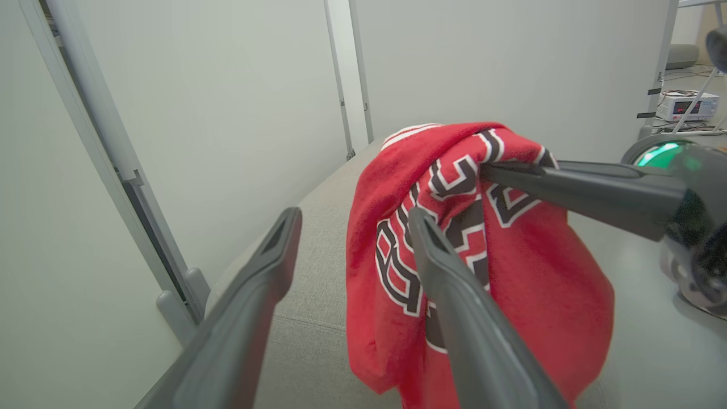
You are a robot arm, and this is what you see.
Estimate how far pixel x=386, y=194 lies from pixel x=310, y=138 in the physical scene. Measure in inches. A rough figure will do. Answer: 42
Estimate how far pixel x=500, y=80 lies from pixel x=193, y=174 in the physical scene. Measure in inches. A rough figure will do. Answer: 45
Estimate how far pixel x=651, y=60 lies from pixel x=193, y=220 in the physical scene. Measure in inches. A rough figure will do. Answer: 61
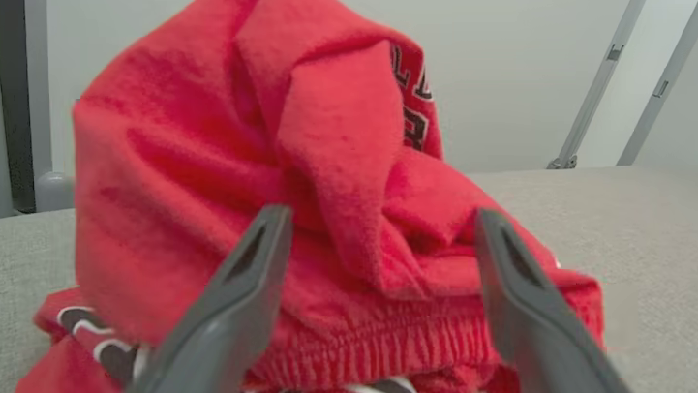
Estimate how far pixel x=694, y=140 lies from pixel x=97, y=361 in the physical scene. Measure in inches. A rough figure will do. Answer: 41
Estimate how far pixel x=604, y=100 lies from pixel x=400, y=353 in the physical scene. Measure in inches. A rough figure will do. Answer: 43
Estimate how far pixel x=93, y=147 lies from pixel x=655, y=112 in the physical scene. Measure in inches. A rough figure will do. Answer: 42
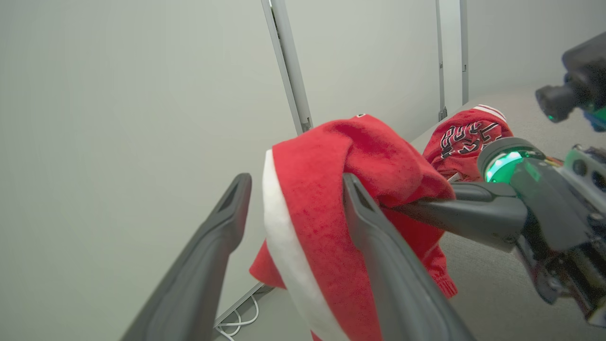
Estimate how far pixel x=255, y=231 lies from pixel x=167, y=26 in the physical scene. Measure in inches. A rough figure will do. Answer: 23
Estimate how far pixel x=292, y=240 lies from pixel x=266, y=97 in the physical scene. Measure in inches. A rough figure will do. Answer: 25
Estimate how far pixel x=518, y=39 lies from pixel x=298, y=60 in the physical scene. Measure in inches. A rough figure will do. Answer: 42
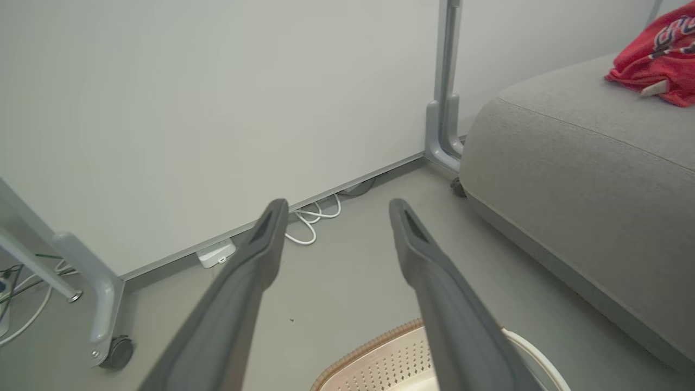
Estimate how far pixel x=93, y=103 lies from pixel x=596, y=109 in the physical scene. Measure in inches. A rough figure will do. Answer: 33
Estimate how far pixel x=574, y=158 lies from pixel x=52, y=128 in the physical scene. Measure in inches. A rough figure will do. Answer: 34
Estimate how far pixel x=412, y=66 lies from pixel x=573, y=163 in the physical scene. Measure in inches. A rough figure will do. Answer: 18
